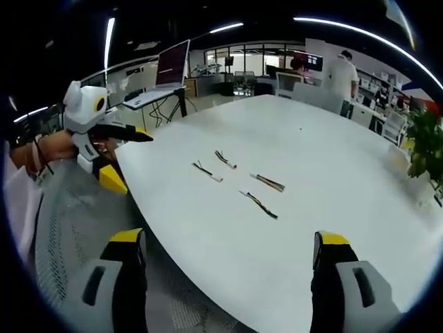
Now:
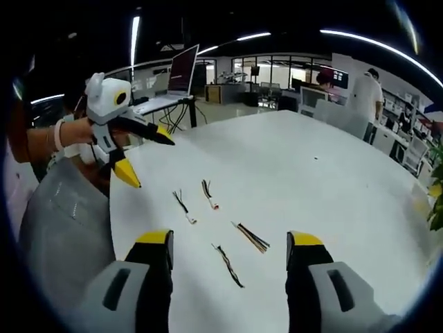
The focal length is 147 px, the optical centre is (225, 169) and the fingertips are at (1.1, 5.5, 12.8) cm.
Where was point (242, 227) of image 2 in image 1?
[260, 176]
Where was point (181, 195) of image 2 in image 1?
[200, 164]
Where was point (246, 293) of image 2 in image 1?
[281, 223]
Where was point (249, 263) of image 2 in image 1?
[274, 200]
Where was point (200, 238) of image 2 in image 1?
[229, 190]
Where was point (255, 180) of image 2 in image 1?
[257, 146]
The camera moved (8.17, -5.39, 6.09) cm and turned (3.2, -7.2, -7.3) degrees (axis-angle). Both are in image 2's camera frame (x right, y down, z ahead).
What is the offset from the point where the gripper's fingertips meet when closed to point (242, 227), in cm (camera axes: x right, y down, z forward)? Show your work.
Same point in image 1: (260, 176)
Lens distortion: small
Without the rotation = (260, 176) rotated by (-3.2, 7.2, 7.3) degrees = (279, 190)
Disparity in x = 279 − 242 = 37 px
Pixels from centre = 279 − 225 = 54 px
Depth = (focal length × move right − pixels from centre × move ahead) ÷ disparity = (147 × 8.17 − 54 × 6.09) ÷ 37 = (1200.99 − 328.86) ÷ 37 = 872.13 ÷ 37 = 23.6 cm
Right of the camera ≈ 2.9 cm
Down from the camera ≈ 9.7 cm
From the fingertips = (right, down, depth) − fingertips = (2.9, 9.7, 23.6) − (1.1, 5.5, 12.8) = (1.8, 4.2, 10.8) cm
Would the fingertips close on that exact spot? no
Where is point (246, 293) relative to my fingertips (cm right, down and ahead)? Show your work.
Same point in image 1: (281, 223)
Lens distortion: significant, but it mostly cancels in the depth
Without the rotation = (281, 223) rotated by (-3.2, 7.2, 7.3) degrees = (296, 244)
Disparity in x = 296 − 246 = 50 px
Pixels from centre = 296 − 225 = 71 px
Depth = (focal length × move right − pixels from centre × move ahead) ÷ disparity = (147 × 8.17 − 71 × 6.09) ÷ 50 = (1200.99 − 432.39) ÷ 50 = 768.6 ÷ 50 = 15.4 cm
Right of the camera ≈ 3.1 cm
Down from the camera ≈ 17.9 cm
From the fingertips = (right, down, depth) − fingertips = (3.1, 17.9, 15.4) − (1.1, 5.5, 12.8) = (2.0, 12.4, 2.6) cm
Would the fingertips close on that exact spot? no
